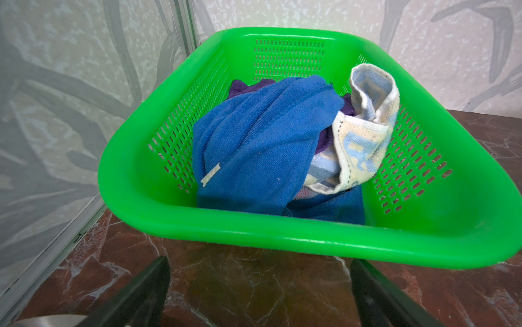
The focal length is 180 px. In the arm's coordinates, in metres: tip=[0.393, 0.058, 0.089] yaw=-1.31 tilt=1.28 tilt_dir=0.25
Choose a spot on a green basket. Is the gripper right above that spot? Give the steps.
Green basket: pixel (282, 235)
Where the gripper would land: (256, 305)
Offset right in the image: about 0.011 m
Offset up in the image: about 0.009 m
Image right, in the arm's axes = (cos(yaw), sin(yaw)) = (cos(-1.31), sin(-1.31)) = (0.258, -0.966)
Image up, in the arm's axes = (-sin(yaw), cos(yaw)) = (0.966, 0.258)
Move = offset right * image right + offset up * image up = 0.011 * (0.258, -0.966) + 0.009 * (0.966, 0.258) = (0.012, -0.008) m
New position = tip + move = (0.393, 0.058) + (0.012, -0.008) = (0.405, 0.050) m
Length of the move = sqrt(0.012^2 + (-0.008)^2) = 0.014 m
Lined up (within 0.02 m)? 0.014 < 0.02, so yes
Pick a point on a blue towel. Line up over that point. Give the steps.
Blue towel: pixel (254, 147)
Where the gripper would land: (256, 305)
Offset right in the image: about -0.003 m
Offset up in the image: about 0.078 m
Image right, in the arm's axes = (cos(yaw), sin(yaw)) = (cos(-1.31), sin(-1.31)) = (0.258, -0.966)
Image up, in the arm's axes = (-sin(yaw), cos(yaw)) = (0.966, 0.258)
Move = offset right * image right + offset up * image up = -0.003 * (0.258, -0.966) + 0.078 * (0.966, 0.258) = (0.075, 0.023) m
New position = tip + move = (0.393, 0.058) + (0.075, 0.023) = (0.468, 0.081) m
Length of the move = sqrt(0.075^2 + 0.023^2) = 0.078 m
Lined up to begin with (within 0.02 m)? 0.078 >= 0.02, so no
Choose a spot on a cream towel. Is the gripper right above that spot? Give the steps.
Cream towel: pixel (364, 142)
Where the gripper would land: (256, 305)
Offset right in the image: about 0.108 m
Offset up in the image: about 0.112 m
Image right, in the arm's axes = (cos(yaw), sin(yaw)) = (cos(-1.31), sin(-1.31)) = (0.258, -0.966)
Image up, in the arm's axes = (-sin(yaw), cos(yaw)) = (0.966, 0.258)
Move = offset right * image right + offset up * image up = 0.108 * (0.258, -0.966) + 0.112 * (0.966, 0.258) = (0.136, -0.075) m
New position = tip + move = (0.393, 0.058) + (0.136, -0.075) = (0.529, -0.017) m
Length of the move = sqrt(0.136^2 + (-0.075)^2) = 0.155 m
Lined up (within 0.02 m)? 0.155 >= 0.02, so no
